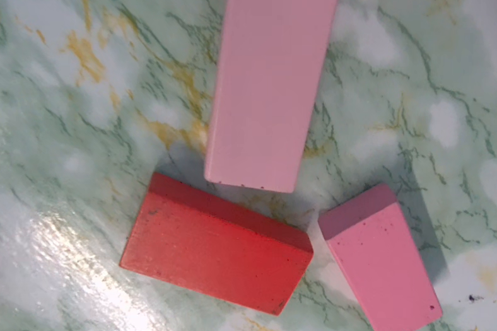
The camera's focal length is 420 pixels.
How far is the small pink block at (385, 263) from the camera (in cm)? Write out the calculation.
Real size ≈ 2.7 cm
Edge pixels: (349, 283), (416, 248)
Size in the image = √((416 − 349)² + (283 − 248)²) = 76 px
Distance from the camera = focal length × real size ÷ size in the image = 420 × 2.7 ÷ 76 = 14.9 cm
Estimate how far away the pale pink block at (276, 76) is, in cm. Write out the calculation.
Real size ≈ 2.9 cm
Edge pixels: (218, 67), (318, 84)
Size in the image = √((318 − 218)² + (84 − 67)²) = 101 px
Distance from the camera = focal length × real size ÷ size in the image = 420 × 2.9 ÷ 101 = 12.1 cm
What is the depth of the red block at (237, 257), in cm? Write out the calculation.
Real size ≈ 5.9 cm
Edge pixels: (137, 219), (298, 281)
Size in the image = √((298 − 137)² + (281 − 219)²) = 173 px
Distance from the camera = focal length × real size ÷ size in the image = 420 × 5.9 ÷ 173 = 14.3 cm
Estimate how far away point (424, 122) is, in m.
0.152
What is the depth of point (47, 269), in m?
0.151
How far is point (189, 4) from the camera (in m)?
0.121
